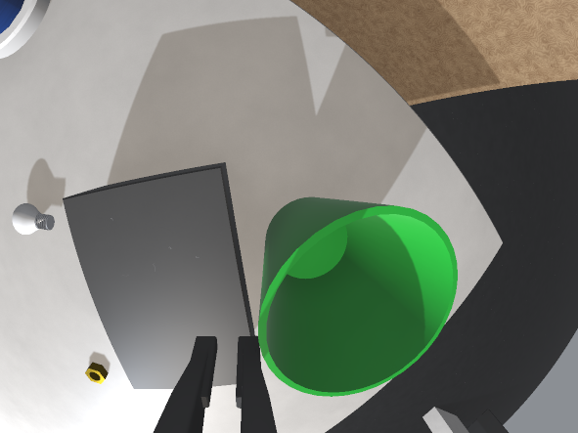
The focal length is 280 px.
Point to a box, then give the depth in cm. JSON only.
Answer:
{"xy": [164, 271], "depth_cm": 13.0}

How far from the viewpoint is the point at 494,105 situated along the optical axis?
1095mm

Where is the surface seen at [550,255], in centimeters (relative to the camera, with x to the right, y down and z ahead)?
(201.5, 29.0, 147.8)

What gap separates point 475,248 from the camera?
244 millimetres

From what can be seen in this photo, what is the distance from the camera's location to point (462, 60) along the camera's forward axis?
0.414 m

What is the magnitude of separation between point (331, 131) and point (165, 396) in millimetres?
282

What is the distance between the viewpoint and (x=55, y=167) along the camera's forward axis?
15.5 centimetres

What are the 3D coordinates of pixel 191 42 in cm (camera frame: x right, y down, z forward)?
(-6.3, -12.0, 15.8)

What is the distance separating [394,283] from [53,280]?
0.855ft

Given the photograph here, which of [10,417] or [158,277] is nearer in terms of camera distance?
[158,277]

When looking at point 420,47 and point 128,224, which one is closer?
point 128,224

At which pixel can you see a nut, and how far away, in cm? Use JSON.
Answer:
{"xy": [99, 369], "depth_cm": 19.0}

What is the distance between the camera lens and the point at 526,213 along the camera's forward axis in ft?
4.265

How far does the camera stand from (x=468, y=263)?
246mm

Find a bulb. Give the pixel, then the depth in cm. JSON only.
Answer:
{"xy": [30, 219], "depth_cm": 14.1}

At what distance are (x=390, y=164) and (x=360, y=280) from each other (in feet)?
0.296

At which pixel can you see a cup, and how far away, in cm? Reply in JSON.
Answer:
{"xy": [351, 293], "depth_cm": 17.9}

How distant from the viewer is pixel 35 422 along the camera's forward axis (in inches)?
7.92

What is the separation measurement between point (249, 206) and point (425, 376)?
5.971 feet

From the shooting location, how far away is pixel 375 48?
1.910 ft

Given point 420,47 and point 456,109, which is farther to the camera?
point 456,109
